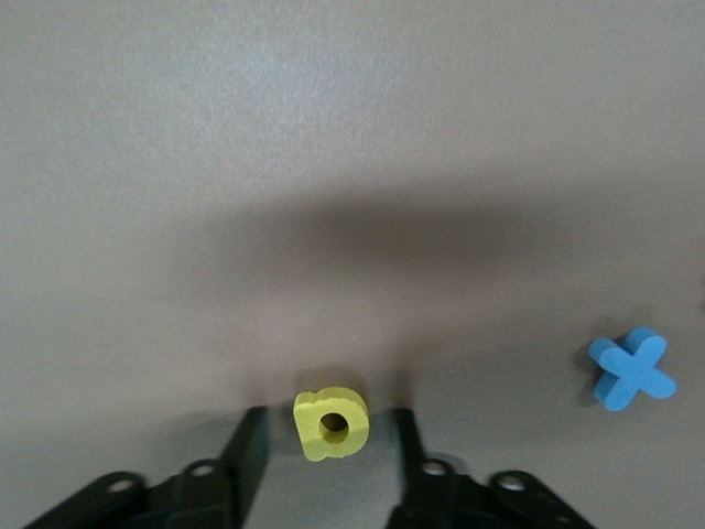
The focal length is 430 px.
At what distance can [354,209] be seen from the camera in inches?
5.47

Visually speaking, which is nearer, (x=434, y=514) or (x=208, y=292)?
(x=434, y=514)

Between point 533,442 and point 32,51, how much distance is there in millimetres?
213

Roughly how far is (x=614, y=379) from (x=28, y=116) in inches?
8.33

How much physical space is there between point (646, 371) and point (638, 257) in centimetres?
4.1

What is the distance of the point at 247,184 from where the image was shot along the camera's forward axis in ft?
0.449

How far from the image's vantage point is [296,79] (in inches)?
5.09

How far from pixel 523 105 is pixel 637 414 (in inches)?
4.73

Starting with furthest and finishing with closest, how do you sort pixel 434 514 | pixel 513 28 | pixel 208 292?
pixel 208 292 > pixel 513 28 > pixel 434 514

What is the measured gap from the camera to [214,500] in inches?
3.78

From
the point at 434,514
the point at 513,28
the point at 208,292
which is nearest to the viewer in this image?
the point at 434,514

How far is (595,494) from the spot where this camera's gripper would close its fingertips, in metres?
0.107

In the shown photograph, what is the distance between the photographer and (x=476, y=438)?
6.29 inches

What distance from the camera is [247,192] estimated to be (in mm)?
137

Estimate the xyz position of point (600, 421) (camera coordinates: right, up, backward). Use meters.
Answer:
(0.091, -0.057, -0.158)

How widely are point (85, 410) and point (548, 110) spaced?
0.191 meters

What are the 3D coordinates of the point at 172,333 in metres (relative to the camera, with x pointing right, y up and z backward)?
(-0.065, -0.022, -0.149)

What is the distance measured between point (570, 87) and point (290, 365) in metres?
0.128

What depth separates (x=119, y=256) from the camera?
0.143 metres

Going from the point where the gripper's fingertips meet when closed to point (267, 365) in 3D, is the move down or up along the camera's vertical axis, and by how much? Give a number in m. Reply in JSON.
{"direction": "up", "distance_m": 0.028}

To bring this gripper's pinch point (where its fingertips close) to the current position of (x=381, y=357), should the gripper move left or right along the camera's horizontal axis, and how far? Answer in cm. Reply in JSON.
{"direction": "right", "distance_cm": 1.9}

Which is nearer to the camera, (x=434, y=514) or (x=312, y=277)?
(x=434, y=514)

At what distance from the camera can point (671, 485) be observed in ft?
0.540

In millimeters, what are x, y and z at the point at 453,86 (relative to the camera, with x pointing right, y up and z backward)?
(30, 56, -130)

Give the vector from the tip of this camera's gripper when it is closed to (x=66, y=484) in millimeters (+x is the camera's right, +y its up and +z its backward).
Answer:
(-102, -22, -1)

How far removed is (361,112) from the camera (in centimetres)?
13.2
